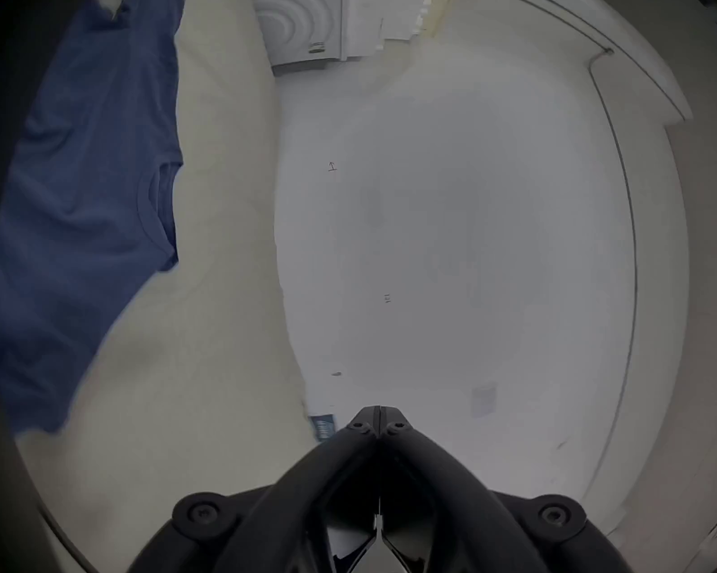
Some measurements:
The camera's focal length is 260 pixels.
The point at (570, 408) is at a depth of 127cm.
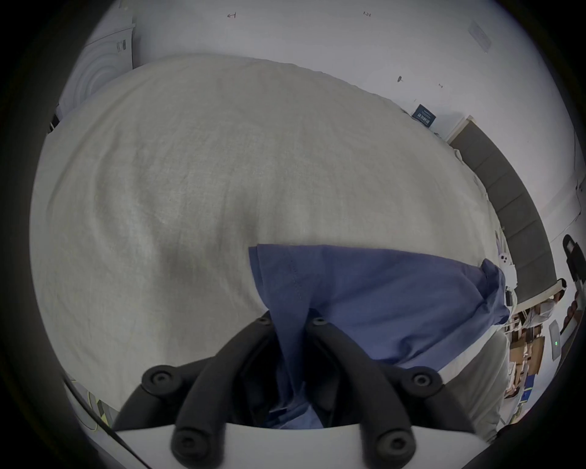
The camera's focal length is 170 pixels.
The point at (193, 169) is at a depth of 15cm.
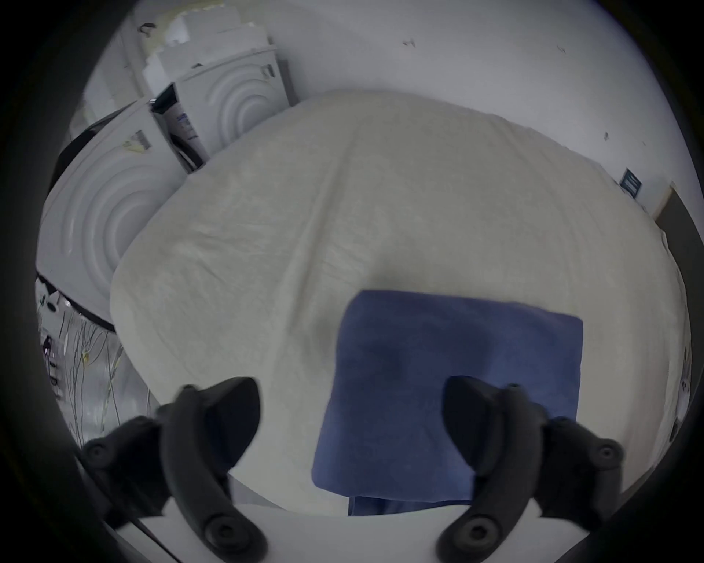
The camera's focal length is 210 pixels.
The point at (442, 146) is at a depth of 35cm.
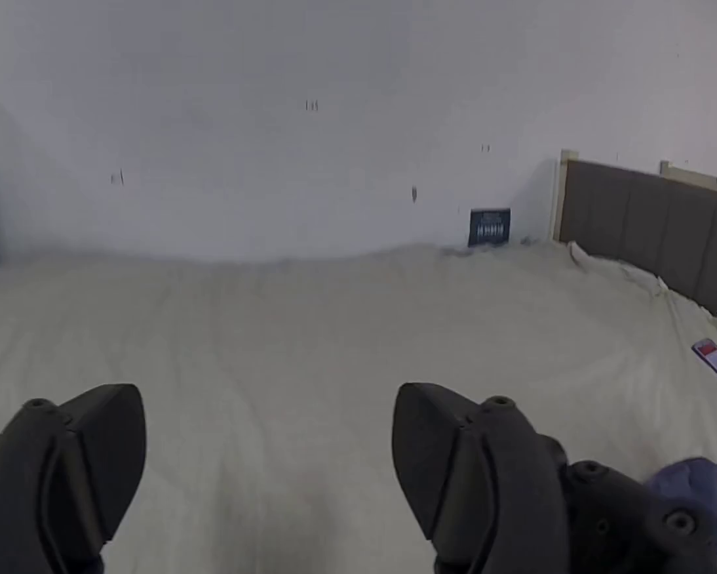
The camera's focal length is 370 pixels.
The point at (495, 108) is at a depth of 115cm.
